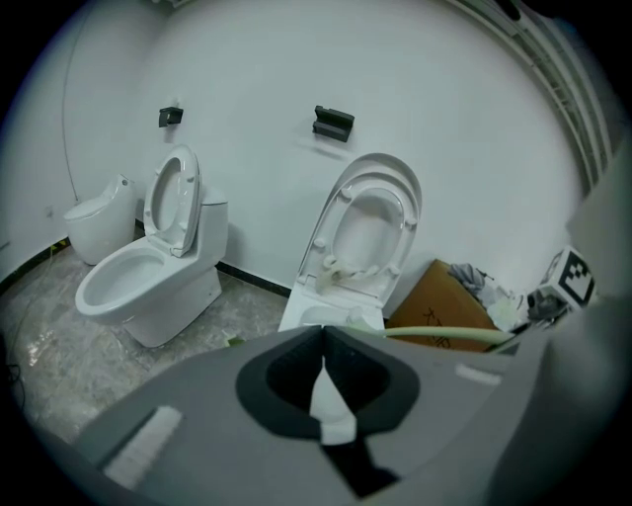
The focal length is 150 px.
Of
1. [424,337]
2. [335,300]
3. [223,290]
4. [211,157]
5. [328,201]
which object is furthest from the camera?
[223,290]

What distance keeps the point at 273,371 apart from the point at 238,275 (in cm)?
112.0

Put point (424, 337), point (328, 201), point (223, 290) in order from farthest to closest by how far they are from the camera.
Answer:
point (223, 290)
point (424, 337)
point (328, 201)

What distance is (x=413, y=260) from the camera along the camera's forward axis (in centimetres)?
81.3

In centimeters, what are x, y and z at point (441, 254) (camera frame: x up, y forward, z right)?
(-1.3, 76.9, 75.4)

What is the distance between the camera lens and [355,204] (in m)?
0.54

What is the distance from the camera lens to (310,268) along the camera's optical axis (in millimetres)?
566

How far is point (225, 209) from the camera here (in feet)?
2.09

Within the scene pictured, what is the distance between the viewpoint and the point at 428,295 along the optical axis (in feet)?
2.38

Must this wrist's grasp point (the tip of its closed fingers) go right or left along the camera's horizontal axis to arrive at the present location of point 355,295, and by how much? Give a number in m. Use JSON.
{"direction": "right", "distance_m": 0.138}

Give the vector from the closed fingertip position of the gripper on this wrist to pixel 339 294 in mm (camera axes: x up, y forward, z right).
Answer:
(-109, 454, 69)

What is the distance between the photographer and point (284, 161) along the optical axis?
0.68m

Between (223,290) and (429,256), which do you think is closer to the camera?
(429,256)

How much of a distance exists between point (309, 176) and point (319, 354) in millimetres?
754

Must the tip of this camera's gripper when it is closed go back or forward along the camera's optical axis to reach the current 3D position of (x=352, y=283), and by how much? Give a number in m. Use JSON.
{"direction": "forward", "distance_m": 0.463}

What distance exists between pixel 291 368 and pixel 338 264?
405mm

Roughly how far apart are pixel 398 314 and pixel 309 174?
3.437 ft

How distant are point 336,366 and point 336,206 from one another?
46.5 centimetres

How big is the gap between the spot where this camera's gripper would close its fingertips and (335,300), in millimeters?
457

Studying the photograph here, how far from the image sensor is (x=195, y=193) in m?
0.45

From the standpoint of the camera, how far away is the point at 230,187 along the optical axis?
2.491ft

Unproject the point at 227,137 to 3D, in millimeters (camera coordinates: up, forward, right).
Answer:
(646, 639, -517)

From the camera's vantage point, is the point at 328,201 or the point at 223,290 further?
the point at 223,290

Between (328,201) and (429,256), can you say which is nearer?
(328,201)

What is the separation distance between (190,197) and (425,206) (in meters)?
1.07

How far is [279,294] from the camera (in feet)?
3.40

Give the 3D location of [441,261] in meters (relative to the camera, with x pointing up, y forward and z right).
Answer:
(-0.056, 0.761, 0.747)
